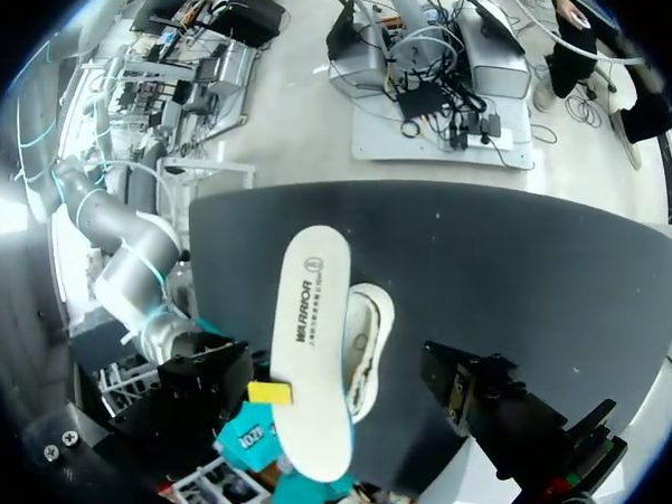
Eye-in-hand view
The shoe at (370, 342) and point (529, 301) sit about 21 cm from each other.
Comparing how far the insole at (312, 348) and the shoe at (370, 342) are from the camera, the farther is the shoe.
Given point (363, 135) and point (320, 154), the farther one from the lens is point (320, 154).
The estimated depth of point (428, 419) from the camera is 29 cm.
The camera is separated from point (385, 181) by 30 cm.
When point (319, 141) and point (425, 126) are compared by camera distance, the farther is point (319, 141).
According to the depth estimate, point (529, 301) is 21 cm from the camera.
